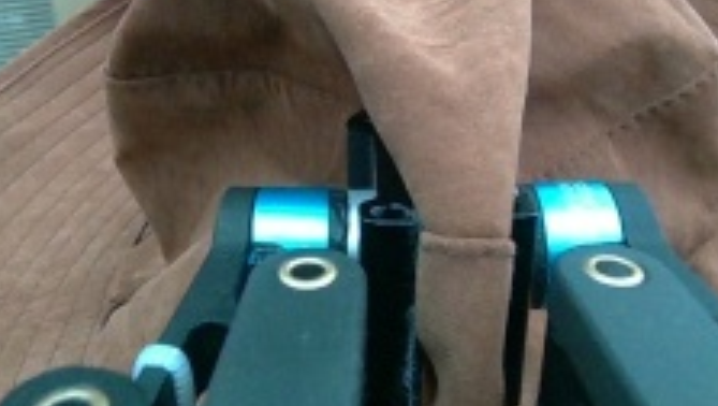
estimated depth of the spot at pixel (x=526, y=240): 3.4 in
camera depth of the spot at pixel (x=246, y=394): 2.3 in
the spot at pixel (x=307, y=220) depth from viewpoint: 3.4 in
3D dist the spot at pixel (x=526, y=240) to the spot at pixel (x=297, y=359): 1.4 in
